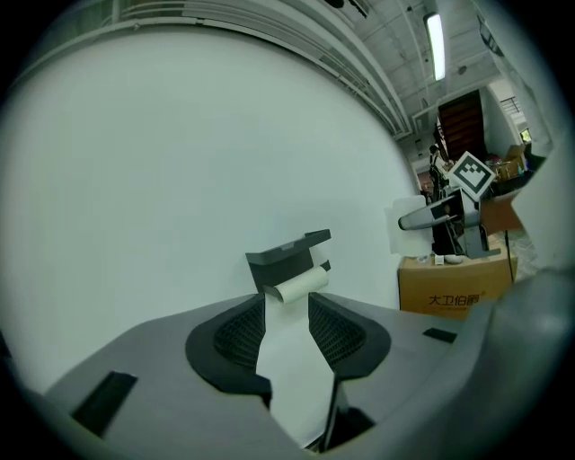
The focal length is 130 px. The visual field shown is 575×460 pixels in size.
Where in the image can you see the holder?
[287,258]

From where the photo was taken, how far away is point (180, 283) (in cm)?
21.7

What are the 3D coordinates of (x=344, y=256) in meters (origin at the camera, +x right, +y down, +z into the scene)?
(0.211, 0.105, 0.481)

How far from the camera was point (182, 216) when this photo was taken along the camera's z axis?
0.243 metres

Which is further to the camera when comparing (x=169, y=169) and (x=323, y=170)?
(x=323, y=170)

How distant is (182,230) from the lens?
0.239 meters

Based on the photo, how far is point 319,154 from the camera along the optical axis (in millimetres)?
519

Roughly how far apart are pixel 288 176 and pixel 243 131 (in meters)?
0.201

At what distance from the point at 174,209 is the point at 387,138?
2.875 m

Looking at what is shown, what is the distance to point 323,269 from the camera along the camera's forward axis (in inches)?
11.41

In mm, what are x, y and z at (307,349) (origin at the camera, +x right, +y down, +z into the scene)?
(57, 351, 316)

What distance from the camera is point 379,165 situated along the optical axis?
99.1 centimetres

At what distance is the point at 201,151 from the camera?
28.1cm

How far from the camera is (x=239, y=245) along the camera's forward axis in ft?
0.964

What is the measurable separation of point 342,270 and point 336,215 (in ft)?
0.682

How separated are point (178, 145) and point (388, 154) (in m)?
2.052

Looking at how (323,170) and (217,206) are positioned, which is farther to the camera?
(323,170)

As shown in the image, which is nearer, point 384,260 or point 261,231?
point 261,231
